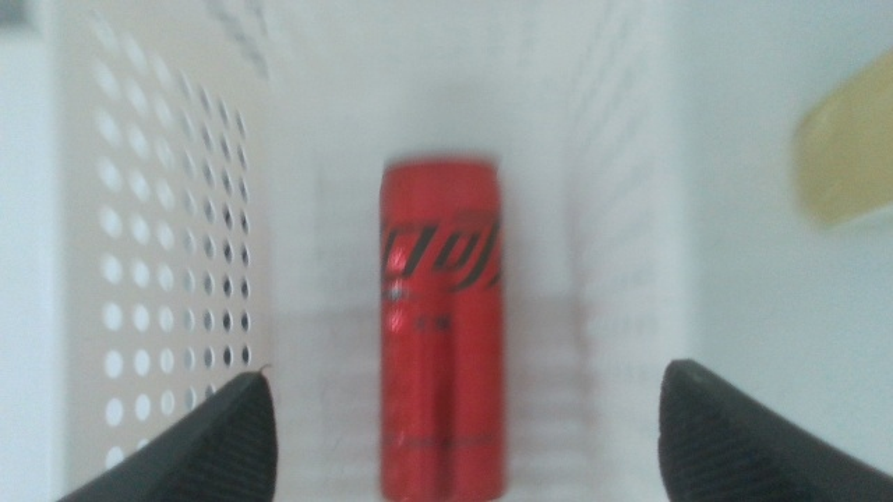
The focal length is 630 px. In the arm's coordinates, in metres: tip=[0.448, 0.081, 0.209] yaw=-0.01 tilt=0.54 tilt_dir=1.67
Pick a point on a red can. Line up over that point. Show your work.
Red can: pixel (441, 236)
Spot straight below the gripper: (486, 375)
Gap right in the picture ≈ -0.015 m
Gap up in the picture ≈ 0.054 m
Picture right, in the arm's axes = (cos(yaw), sin(yaw)) = (cos(-0.01), sin(-0.01)) = (1.000, -0.010)
Picture up, in the arm's axes = (-sin(yaw), cos(yaw)) = (0.010, 1.000)
Move = gap right * picture right + gap up * picture up = -0.015 * (1.000, -0.010) + 0.054 * (0.010, 1.000) = (-0.014, 0.054) m
New position = tip + move = (0.448, 0.081) + (-0.014, 0.054) = (0.434, 0.135) m
Length of the move = sqrt((-0.014)^2 + 0.054^2) = 0.056 m
Lined up already (within 0.02 m)? 0.056 >= 0.02, so no
